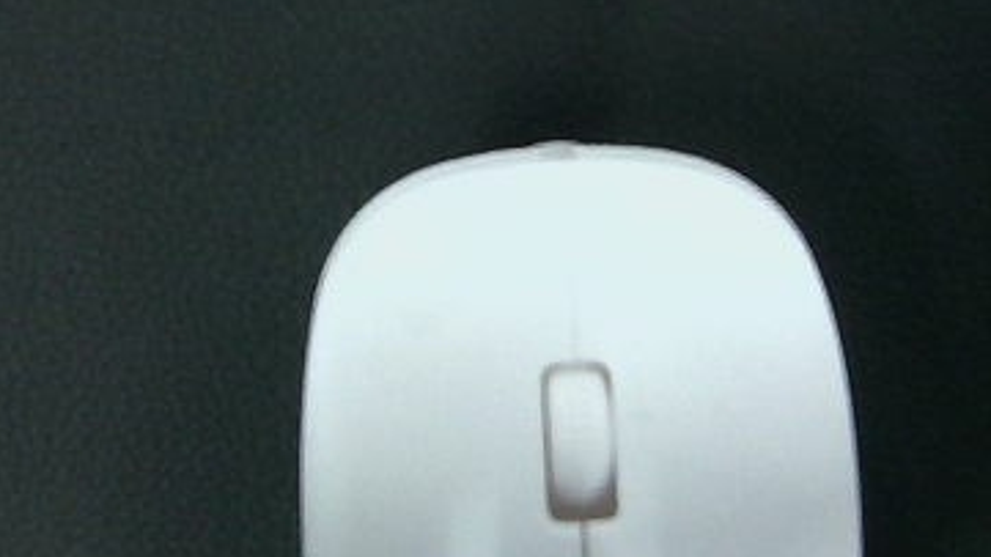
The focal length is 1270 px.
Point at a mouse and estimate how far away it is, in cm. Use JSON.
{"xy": [586, 519], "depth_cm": 13.7}
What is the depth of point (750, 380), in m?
0.138
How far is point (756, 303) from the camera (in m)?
0.139
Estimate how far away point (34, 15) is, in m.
0.155
